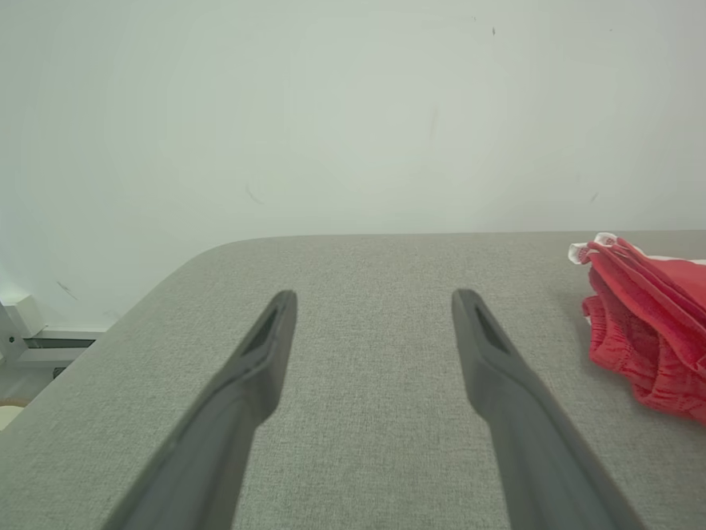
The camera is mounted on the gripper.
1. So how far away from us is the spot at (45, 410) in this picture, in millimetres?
294 mm.
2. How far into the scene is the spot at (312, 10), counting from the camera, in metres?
0.584 m.
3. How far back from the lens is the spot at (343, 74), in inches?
24.0 in.
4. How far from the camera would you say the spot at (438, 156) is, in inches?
25.0 in.
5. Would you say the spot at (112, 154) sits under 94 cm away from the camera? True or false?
True.
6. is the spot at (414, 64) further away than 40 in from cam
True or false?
False.
